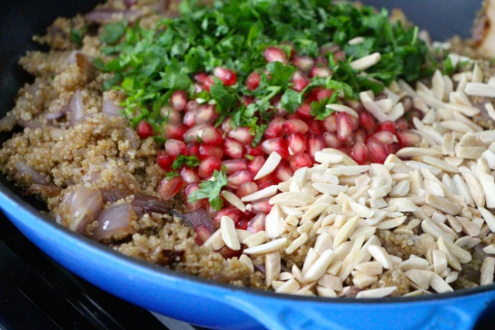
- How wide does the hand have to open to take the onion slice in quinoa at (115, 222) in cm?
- 1.4 cm
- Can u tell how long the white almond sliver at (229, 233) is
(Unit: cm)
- 1.6 cm
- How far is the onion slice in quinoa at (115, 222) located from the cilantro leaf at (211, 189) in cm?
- 4.9 cm
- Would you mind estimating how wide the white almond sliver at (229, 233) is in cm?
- 0.6 cm
